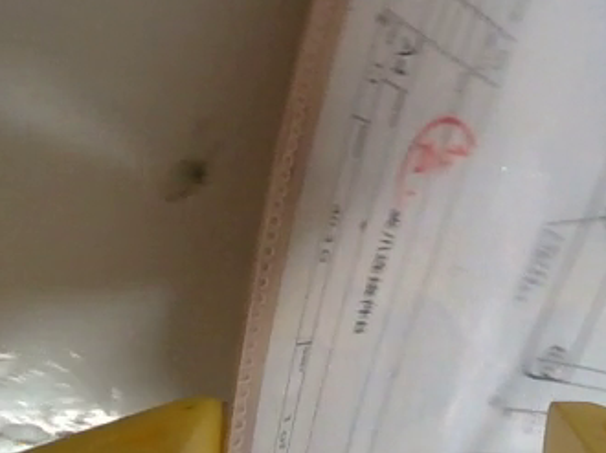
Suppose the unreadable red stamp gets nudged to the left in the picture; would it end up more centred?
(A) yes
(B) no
A
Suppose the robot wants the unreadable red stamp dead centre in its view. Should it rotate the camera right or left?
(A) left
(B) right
B
